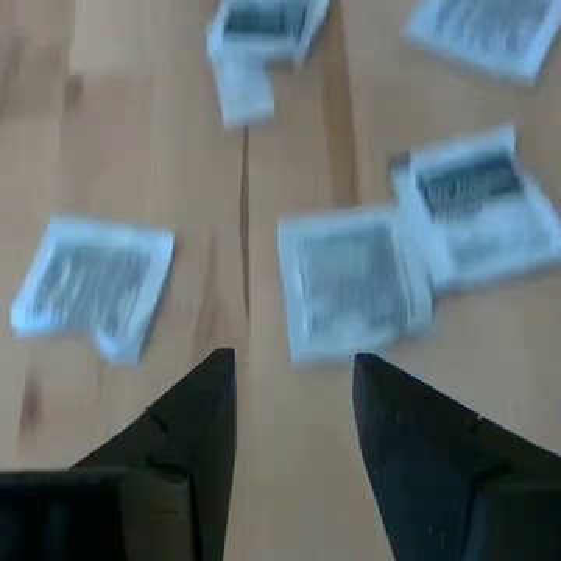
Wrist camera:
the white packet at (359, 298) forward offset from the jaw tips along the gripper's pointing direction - 7.1 centimeters
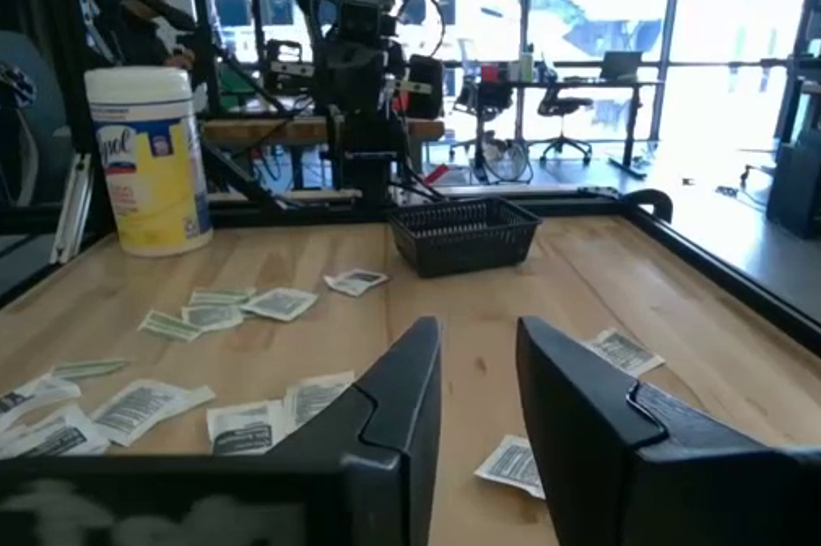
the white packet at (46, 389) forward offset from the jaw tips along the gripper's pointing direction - 23.0 centimeters
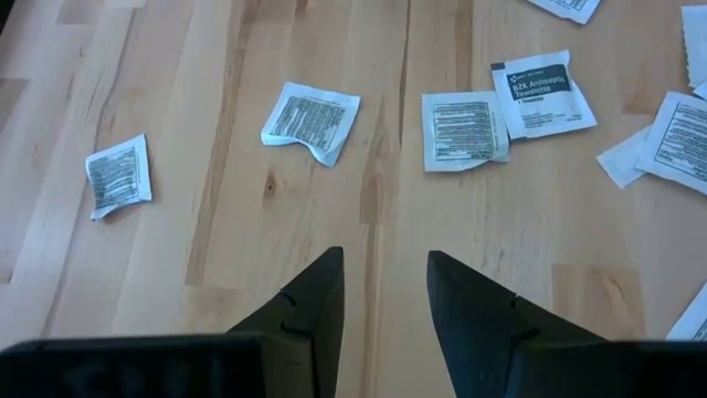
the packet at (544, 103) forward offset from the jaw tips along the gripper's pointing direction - 13.1 centimeters
